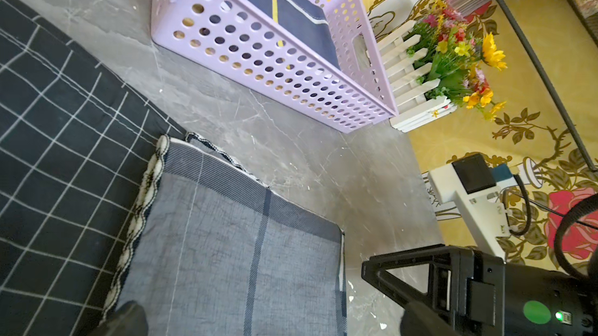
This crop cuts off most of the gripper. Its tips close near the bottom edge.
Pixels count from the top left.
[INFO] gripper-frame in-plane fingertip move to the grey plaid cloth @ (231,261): left: 28 millimeters and down: 63 millimeters
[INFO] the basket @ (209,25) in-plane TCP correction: left: 47 millimeters and up: 84 millimeters
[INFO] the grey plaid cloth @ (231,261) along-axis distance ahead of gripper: 86 millimeters
